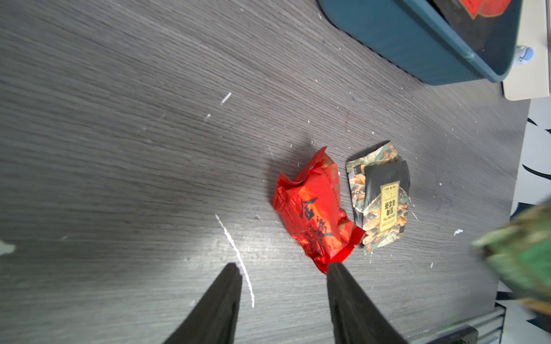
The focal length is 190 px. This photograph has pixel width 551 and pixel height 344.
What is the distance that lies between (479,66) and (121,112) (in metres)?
0.274

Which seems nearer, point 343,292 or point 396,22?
point 343,292

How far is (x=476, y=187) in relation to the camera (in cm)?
35.2

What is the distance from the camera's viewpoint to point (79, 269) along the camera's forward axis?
0.329ft

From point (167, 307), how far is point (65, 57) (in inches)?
5.48

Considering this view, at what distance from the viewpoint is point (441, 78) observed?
0.691ft

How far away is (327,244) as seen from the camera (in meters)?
0.140

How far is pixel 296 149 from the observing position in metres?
0.160

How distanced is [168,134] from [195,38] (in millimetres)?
58

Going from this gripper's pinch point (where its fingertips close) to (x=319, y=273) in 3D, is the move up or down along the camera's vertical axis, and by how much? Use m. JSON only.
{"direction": "down", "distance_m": 0.044}

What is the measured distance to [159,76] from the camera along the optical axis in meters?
0.111

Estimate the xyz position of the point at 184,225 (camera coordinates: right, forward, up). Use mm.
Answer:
(-60, 123, -35)

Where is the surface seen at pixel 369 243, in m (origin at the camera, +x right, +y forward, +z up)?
(0.098, 0.207, -0.077)

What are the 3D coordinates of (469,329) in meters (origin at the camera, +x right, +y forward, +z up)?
(0.368, 0.371, -0.294)

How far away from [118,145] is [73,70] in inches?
1.46

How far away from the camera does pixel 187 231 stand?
12.4 cm

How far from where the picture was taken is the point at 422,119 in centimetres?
24.8

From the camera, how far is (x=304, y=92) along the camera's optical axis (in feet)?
0.521

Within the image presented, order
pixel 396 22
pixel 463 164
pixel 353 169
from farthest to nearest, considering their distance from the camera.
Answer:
pixel 463 164
pixel 353 169
pixel 396 22

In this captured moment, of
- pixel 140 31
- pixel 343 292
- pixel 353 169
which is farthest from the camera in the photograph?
pixel 353 169

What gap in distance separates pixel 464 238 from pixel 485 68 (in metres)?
0.300

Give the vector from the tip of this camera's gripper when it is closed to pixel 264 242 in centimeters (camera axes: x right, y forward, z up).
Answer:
(-1.2, 5.6, -0.5)

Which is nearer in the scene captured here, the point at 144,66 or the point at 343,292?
the point at 343,292

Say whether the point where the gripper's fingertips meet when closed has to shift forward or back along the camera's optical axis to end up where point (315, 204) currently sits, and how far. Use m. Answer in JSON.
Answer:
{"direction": "forward", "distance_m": 0.040}

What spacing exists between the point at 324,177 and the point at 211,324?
105 mm

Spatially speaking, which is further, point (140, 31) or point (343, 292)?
point (140, 31)

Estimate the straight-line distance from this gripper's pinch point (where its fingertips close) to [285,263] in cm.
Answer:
7.3
